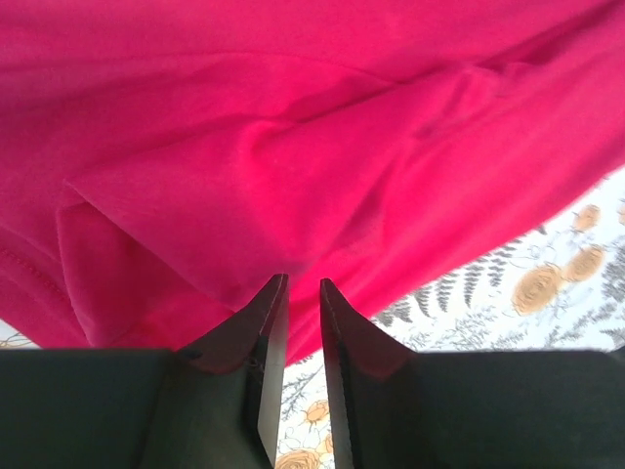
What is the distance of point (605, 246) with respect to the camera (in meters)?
0.268

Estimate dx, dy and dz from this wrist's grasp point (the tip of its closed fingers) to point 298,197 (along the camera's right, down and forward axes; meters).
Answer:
(-0.001, -0.035, 0.012)

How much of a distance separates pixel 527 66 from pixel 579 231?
13.0cm

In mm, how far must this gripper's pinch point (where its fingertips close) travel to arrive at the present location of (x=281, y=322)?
28

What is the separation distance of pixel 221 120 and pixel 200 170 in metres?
0.024

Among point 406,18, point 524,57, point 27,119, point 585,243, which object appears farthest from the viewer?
point 585,243

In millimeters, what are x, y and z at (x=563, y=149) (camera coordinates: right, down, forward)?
(149, -51, 218)

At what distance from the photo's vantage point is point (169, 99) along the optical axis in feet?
0.485

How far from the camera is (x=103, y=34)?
131 millimetres

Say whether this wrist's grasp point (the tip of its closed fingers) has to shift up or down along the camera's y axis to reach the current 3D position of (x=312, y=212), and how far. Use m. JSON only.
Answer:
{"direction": "up", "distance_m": 0.029}

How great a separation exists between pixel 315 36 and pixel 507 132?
0.112 meters

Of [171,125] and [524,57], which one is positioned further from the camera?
[524,57]

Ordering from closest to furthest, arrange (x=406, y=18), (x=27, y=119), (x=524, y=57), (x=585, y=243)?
(x=27, y=119) < (x=406, y=18) < (x=524, y=57) < (x=585, y=243)

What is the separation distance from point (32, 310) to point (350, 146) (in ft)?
0.523

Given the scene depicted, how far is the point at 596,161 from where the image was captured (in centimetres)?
22.9

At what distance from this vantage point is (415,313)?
24.3 cm

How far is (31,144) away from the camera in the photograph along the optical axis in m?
0.142

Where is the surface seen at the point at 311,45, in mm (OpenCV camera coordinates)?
(3, -80, 158)

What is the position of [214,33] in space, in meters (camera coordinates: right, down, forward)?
(-0.034, -0.077, 0.144)

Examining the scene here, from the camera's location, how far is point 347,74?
6.48 inches

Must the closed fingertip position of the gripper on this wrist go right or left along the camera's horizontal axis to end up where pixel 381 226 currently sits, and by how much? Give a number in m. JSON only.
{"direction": "right", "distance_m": 0.038}

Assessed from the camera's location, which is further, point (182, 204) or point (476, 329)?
point (476, 329)

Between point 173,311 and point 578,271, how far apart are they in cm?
27.4

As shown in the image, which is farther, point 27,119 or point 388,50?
point 388,50

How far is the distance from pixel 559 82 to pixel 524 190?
0.192 feet

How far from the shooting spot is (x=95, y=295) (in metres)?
0.152

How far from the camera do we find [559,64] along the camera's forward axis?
0.191 meters
